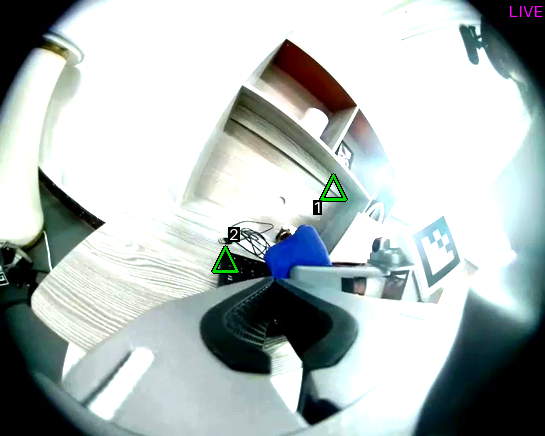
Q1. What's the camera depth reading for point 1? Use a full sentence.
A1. Point 1 has a depth from the camera of 21.4 inches.

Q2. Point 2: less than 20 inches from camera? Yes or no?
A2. Yes

